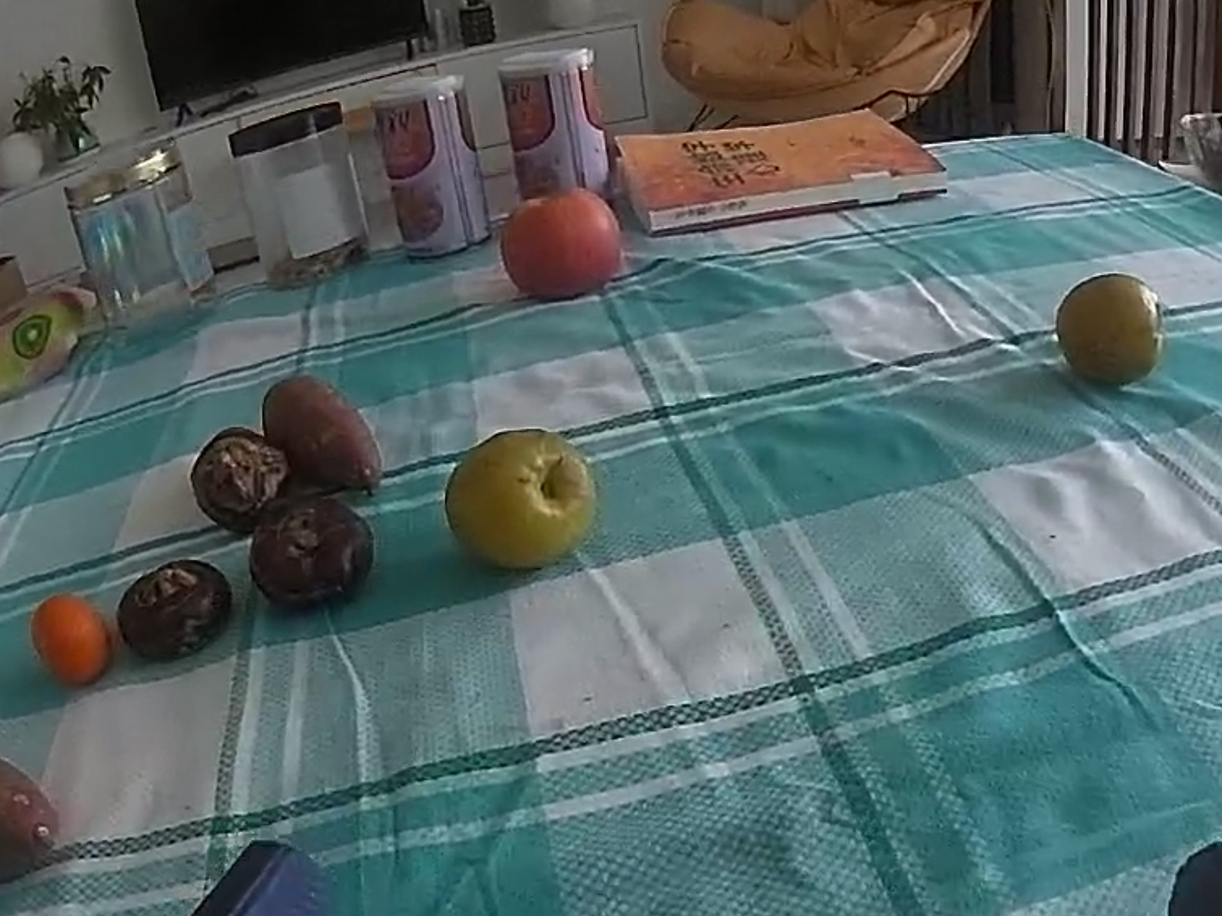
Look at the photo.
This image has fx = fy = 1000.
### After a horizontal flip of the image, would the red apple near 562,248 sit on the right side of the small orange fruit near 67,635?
no

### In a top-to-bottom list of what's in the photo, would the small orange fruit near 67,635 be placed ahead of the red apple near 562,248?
no

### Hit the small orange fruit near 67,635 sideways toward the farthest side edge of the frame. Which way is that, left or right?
right

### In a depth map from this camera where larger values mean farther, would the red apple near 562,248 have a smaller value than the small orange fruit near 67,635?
no

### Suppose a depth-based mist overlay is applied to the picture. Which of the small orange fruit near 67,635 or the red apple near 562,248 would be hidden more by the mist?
the red apple

